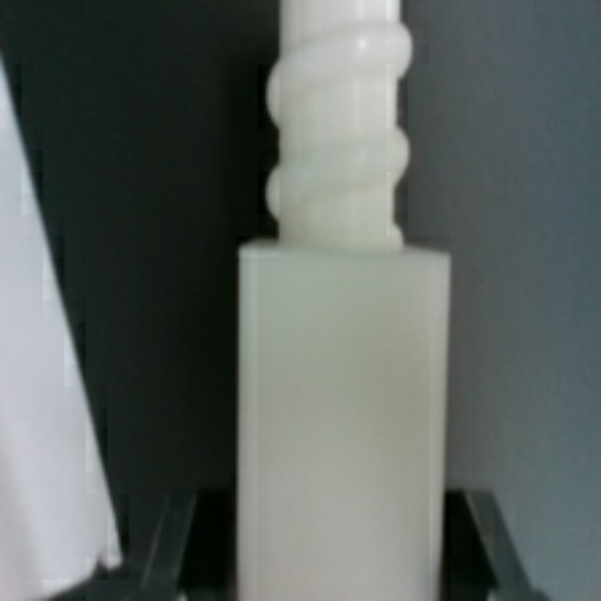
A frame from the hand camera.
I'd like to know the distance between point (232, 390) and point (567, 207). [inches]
3.5 in
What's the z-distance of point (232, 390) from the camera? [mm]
104 mm
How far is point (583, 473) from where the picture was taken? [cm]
11.9 cm
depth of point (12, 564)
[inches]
4.0 in
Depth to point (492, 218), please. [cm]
10.6 cm
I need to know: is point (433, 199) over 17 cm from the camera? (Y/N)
N
